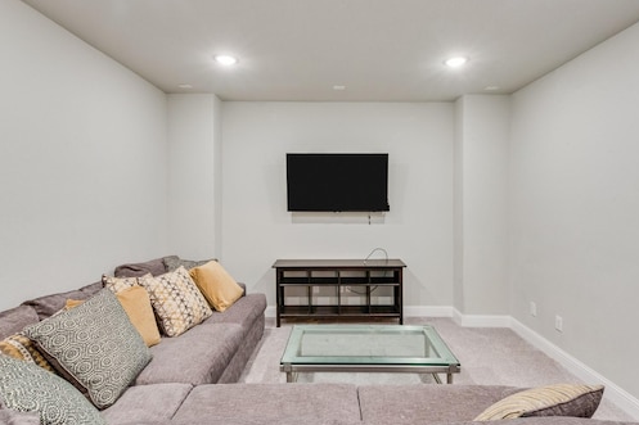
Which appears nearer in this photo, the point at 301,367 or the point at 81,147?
the point at 301,367

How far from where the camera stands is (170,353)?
2138 millimetres

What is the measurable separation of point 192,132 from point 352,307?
8.66ft

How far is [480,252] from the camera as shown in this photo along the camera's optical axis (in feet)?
12.0

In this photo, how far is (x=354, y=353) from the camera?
2.31 meters

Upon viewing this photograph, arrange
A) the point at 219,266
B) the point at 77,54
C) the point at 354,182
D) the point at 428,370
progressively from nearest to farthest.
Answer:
the point at 428,370 < the point at 77,54 < the point at 219,266 < the point at 354,182

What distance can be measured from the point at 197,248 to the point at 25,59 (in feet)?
7.39

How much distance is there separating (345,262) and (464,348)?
1.44m

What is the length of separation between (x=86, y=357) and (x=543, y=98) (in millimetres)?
3771

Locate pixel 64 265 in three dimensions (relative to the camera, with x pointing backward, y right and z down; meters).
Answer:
(-2.46, -1.65, 0.33)

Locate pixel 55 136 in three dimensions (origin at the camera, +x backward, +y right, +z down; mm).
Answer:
(-2333, -1662, -494)

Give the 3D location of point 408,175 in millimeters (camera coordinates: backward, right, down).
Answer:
(-3986, 1066, -448)

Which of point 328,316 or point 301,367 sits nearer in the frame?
point 301,367

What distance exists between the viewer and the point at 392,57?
2.62 m

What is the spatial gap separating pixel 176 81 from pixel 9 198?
185cm

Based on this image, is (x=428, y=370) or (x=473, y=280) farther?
(x=473, y=280)

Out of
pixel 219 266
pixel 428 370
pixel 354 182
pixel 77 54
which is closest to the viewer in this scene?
pixel 428 370

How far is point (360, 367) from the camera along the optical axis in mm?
2121

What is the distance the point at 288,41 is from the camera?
95.2 inches

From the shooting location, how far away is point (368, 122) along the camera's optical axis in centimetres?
399

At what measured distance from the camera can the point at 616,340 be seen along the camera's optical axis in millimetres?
2252

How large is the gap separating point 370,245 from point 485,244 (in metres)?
1.27

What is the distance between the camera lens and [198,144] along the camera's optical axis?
3.86 metres
